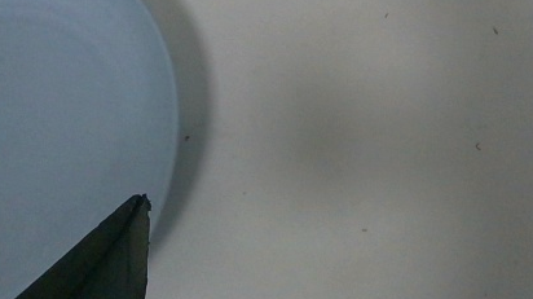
Estimate the straight-line distance from the gripper tips to the blue plate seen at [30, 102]. I need it in cm. Roughly is fine.
22 cm
